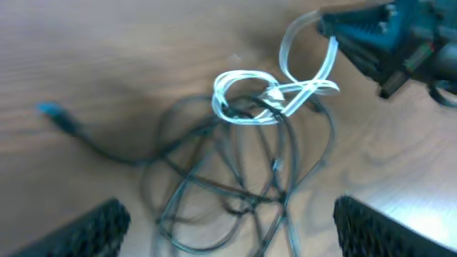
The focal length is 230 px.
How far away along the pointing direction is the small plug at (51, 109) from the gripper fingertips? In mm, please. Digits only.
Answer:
143
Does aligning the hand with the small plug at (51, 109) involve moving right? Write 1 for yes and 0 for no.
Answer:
0
